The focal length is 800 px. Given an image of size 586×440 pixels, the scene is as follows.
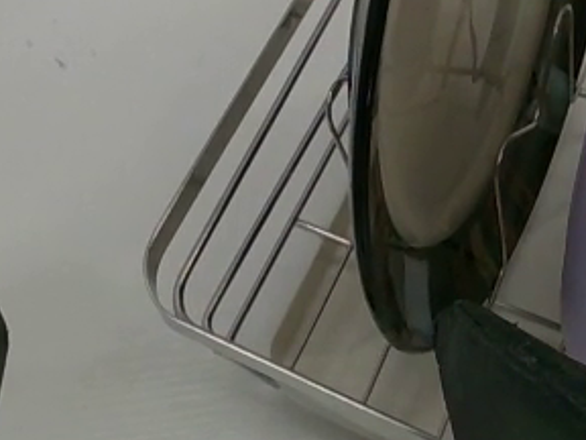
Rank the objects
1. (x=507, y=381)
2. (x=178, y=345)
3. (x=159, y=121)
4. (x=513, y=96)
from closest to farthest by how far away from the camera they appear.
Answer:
(x=507, y=381), (x=513, y=96), (x=178, y=345), (x=159, y=121)

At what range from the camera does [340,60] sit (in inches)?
17.01

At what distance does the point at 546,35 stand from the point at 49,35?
27.9 cm

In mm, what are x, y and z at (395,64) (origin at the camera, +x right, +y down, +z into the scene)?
(26, -40, 205)

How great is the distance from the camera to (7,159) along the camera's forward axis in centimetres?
41.9

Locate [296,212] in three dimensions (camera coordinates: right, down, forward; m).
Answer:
(0.001, -0.003, 0.386)

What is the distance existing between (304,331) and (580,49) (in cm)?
17.0

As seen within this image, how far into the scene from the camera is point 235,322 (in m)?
0.367

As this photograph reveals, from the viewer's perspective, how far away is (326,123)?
412 millimetres

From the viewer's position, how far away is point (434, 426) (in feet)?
1.110

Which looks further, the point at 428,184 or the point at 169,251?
the point at 169,251

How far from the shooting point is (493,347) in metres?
0.120

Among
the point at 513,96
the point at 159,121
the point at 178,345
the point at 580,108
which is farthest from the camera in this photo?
the point at 159,121

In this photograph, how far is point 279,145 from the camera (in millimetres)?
410

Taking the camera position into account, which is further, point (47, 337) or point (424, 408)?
point (47, 337)

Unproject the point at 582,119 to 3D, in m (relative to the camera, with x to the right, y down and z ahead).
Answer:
(0.139, -0.048, 0.390)

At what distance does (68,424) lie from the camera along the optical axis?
352mm

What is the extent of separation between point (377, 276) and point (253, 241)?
0.612 feet

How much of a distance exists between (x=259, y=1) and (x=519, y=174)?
7.93 inches

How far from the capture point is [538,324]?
348 millimetres

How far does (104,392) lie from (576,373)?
28.7 centimetres

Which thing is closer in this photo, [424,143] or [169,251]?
[424,143]

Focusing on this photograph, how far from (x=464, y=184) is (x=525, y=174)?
48mm
